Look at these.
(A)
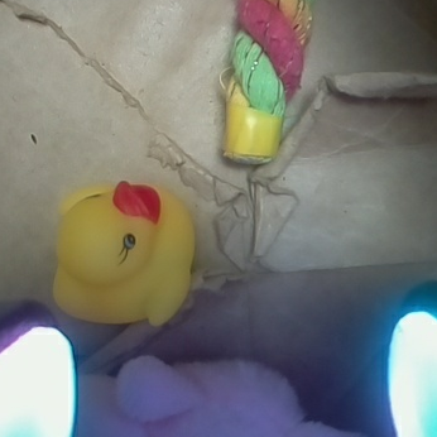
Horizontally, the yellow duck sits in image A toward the left.
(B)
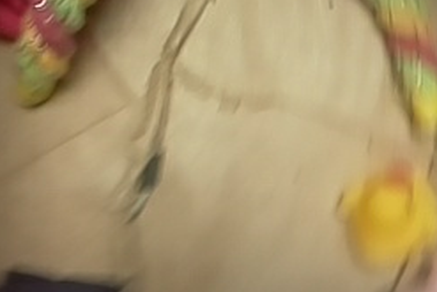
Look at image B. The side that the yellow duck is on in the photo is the right.
